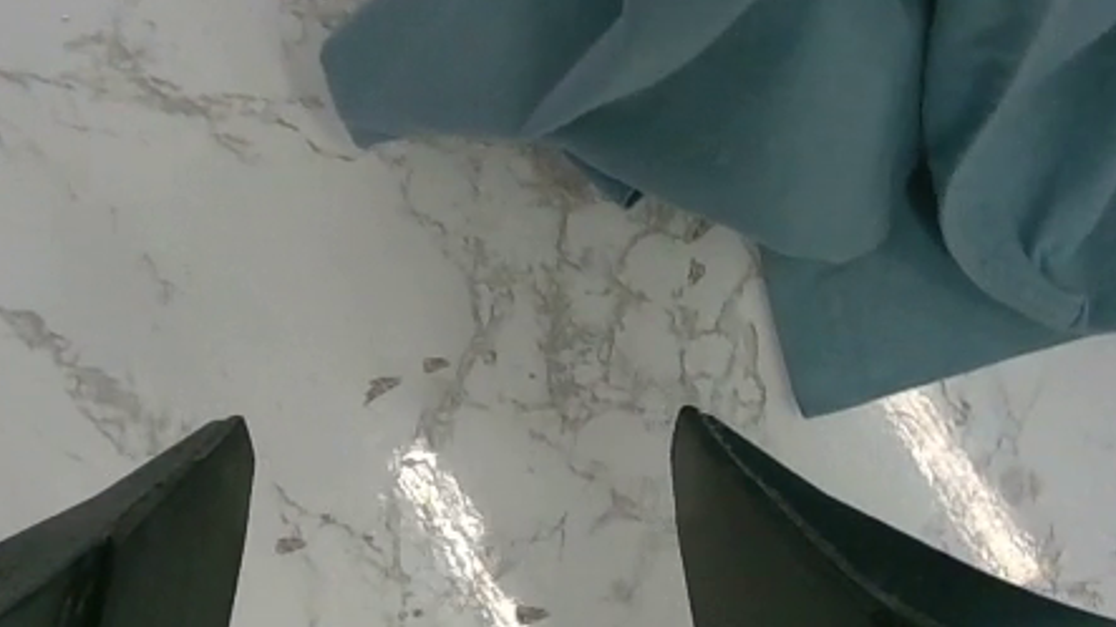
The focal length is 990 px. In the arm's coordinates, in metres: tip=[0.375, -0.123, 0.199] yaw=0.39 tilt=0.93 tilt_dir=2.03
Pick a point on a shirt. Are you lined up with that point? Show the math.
Shirt: at (882, 13)
Spot straight below the gripper: (515, 399)
Gap right in the image ≈ 0.099 m
Gap up in the image ≈ 0.101 m
Image right, in the arm's axes = (cos(yaw), sin(yaw)) = (cos(0.39), sin(0.39)) = (0.925, 0.380)
Image up, in the arm's axes = (-sin(yaw), cos(yaw)) = (-0.380, 0.925)
Move = gap right * image right + gap up * image up = 0.099 * (0.925, 0.380) + 0.101 * (-0.380, 0.925) = (0.053, 0.131) m
New position = tip + move = (0.375, -0.123) + (0.053, 0.131) = (0.428, 0.008) m
Length of the move = sqrt(0.053^2 + 0.131^2) = 0.141 m
Lined up (within 0.02 m)? 0.141 >= 0.02, so no
